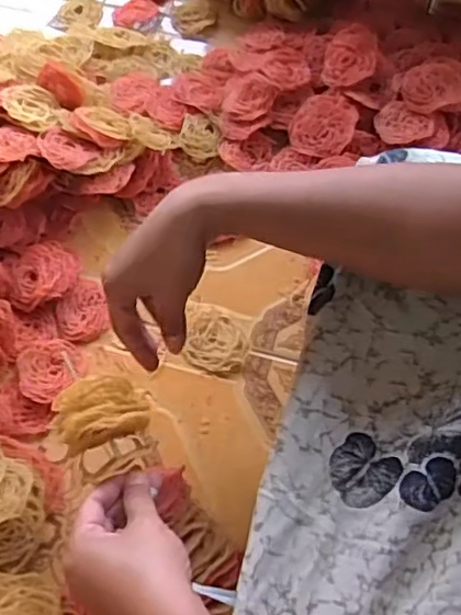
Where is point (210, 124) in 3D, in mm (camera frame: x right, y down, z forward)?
(-22, -197, 730)

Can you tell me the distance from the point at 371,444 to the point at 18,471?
0.978 ft

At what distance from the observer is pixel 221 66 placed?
77.3 centimetres

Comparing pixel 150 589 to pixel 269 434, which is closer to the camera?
pixel 150 589

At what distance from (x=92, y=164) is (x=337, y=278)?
0.306m

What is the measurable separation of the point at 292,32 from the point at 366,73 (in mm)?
124

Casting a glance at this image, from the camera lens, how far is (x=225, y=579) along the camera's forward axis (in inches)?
19.90

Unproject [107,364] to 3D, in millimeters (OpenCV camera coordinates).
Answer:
(-114, 52, 648)

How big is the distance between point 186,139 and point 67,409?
33.8 cm

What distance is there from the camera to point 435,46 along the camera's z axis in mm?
727

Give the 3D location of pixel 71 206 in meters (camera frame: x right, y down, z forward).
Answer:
(-0.163, -0.104, 0.710)

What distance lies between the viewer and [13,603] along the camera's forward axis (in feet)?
1.736

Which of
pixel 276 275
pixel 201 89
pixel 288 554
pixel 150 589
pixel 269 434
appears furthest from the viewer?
pixel 201 89

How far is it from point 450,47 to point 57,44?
440 millimetres

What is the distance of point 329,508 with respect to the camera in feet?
1.521

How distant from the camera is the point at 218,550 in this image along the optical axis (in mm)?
519

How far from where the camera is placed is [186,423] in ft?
2.018

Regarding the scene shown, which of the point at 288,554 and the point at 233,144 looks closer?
the point at 288,554

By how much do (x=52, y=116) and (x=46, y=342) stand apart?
23.3 centimetres

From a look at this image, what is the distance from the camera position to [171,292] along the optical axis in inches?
19.78

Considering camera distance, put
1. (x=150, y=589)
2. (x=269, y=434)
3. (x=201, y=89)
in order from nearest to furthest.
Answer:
1. (x=150, y=589)
2. (x=269, y=434)
3. (x=201, y=89)

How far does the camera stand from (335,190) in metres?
0.453

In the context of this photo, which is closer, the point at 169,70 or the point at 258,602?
the point at 258,602
